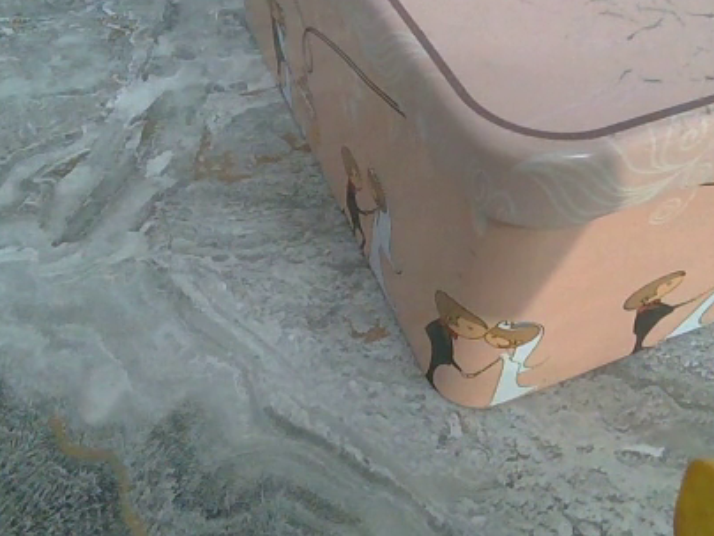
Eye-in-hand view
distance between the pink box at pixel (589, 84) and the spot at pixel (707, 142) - 0.018 metres.
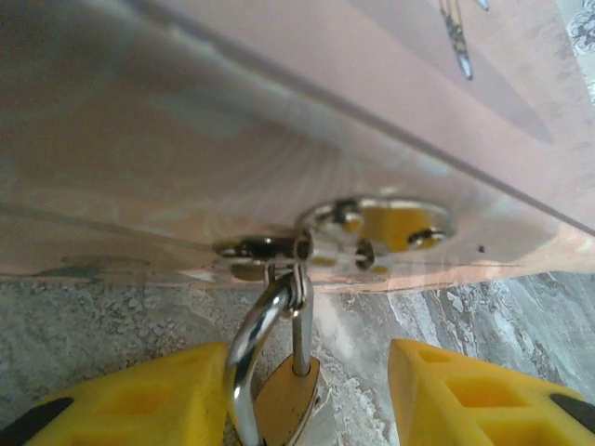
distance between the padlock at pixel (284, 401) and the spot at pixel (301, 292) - 0.038 metres.
